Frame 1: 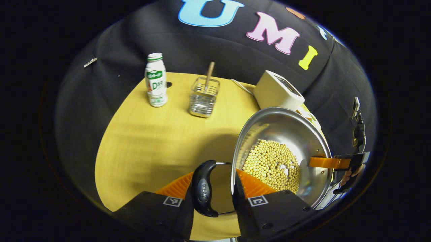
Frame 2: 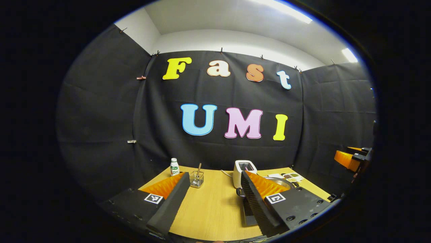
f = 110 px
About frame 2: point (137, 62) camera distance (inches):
29.4
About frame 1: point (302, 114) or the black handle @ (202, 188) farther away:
point (302, 114)
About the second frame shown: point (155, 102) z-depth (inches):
36.6
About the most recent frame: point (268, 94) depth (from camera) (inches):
39.6
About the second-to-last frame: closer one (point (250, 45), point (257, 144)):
point (257, 144)
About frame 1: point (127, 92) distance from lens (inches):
21.3
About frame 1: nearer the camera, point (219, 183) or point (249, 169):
point (249, 169)
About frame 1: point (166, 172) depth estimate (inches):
7.8
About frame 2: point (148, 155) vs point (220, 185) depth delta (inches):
11.7
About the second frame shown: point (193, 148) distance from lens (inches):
38.3
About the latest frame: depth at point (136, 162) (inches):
31.6
